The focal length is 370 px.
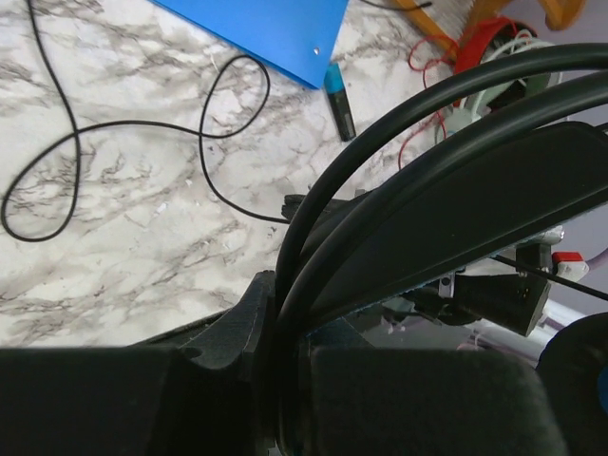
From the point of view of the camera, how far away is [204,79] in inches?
16.31

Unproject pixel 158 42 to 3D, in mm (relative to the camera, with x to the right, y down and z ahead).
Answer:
(-153, -195, 379)

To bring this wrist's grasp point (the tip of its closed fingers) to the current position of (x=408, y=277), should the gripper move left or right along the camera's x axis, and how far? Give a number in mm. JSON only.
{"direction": "right", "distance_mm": 31}

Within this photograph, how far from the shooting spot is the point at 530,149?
0.09 metres

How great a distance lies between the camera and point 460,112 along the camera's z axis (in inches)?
23.85

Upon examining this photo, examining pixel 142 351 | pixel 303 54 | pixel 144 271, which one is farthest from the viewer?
pixel 303 54

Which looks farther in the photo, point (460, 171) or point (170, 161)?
point (170, 161)

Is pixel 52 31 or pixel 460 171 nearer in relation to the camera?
pixel 460 171

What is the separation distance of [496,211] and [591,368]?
0.12 m

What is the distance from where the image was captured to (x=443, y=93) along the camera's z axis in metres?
0.09

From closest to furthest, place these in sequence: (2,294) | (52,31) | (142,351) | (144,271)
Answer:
(142,351) < (52,31) < (2,294) < (144,271)

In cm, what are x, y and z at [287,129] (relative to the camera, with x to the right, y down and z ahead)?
(-2.6, -13.5, 48.9)

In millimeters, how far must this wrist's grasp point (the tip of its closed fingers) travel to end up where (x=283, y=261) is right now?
37

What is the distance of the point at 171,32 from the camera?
0.38 meters

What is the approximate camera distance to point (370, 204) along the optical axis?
89 millimetres

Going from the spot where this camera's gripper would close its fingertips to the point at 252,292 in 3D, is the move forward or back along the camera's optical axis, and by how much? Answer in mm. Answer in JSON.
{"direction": "back", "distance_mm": 32}

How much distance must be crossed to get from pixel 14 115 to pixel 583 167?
415mm

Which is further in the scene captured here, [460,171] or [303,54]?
[303,54]

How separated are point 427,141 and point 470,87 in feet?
1.97

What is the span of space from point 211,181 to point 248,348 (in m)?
0.40

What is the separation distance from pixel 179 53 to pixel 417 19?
1.171 ft

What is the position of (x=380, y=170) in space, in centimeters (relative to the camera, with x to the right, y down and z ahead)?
(11.8, -10.0, 60.3)

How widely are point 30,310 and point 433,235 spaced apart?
422mm

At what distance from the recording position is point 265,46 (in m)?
0.43

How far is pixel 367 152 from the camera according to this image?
98mm

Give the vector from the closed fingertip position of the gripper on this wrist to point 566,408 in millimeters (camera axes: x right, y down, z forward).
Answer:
(115, 54, 5)

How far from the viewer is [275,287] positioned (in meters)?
0.12
